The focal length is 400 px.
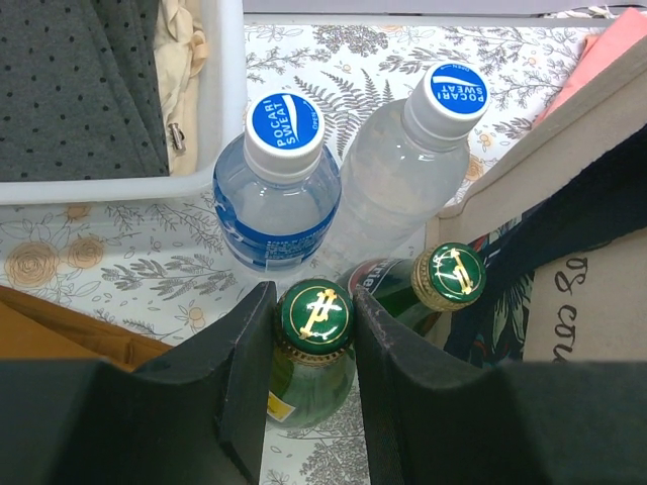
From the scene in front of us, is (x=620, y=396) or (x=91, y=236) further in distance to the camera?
(x=91, y=236)

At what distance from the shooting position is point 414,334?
0.096 metres

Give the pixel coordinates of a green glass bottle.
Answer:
(313, 316)

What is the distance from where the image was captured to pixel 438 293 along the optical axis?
157 millimetres

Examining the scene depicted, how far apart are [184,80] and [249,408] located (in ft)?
1.058

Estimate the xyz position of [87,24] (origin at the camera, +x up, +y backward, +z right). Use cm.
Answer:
(16.4, -28.9, -16.9)

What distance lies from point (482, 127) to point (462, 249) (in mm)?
303

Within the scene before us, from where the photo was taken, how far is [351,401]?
31.6 cm

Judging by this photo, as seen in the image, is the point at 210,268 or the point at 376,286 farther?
the point at 210,268

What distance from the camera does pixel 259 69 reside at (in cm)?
39.8

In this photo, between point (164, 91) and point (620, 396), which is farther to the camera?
point (164, 91)

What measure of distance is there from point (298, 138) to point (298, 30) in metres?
0.337

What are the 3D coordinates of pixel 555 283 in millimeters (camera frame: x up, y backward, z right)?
(-17, -178, 109)

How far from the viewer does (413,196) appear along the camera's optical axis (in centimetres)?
20.5

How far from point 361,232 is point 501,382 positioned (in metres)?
0.220

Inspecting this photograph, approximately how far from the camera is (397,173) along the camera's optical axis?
19.6 cm

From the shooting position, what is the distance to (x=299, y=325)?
126mm

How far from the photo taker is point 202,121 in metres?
0.349
